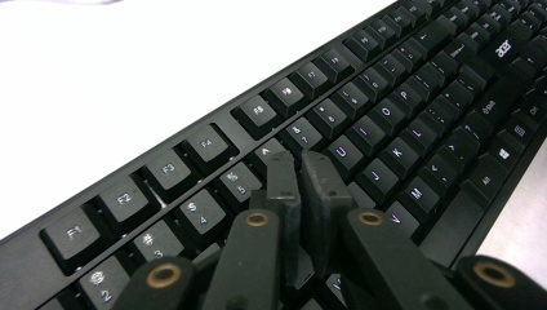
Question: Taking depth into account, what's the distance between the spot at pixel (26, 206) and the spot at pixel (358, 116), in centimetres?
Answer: 15.6 centimetres

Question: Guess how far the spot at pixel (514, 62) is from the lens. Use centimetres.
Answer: 19.1 centimetres

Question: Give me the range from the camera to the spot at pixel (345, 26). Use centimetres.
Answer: 20.7 centimetres

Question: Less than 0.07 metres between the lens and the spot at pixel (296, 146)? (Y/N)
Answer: N

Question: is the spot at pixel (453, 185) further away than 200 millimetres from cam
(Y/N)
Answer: N

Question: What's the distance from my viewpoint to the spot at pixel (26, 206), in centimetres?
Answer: 11.7 centimetres

